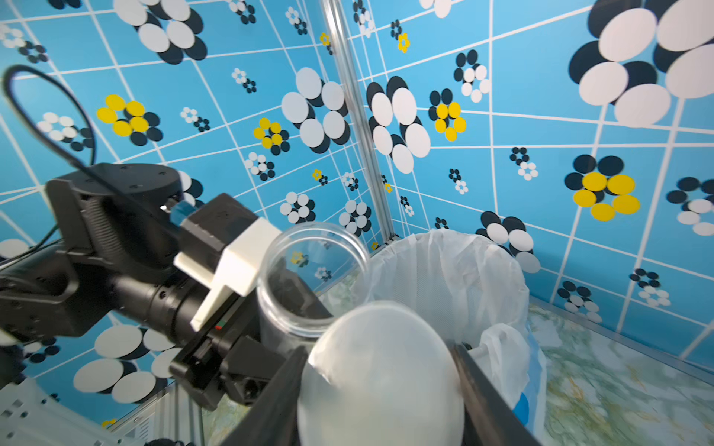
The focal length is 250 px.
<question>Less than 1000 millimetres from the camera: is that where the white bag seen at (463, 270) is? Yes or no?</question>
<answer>yes</answer>
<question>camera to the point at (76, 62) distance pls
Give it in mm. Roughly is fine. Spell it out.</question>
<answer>four hundred fifty-four millimetres</answer>
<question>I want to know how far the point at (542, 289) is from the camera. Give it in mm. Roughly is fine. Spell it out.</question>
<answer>six hundred fourteen millimetres</answer>
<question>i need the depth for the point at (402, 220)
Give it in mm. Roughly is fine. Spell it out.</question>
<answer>nine hundred twenty-eight millimetres</answer>
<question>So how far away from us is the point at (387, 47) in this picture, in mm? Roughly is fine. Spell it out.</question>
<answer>six hundred forty-two millimetres</answer>
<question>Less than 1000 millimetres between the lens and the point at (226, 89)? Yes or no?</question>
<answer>yes</answer>
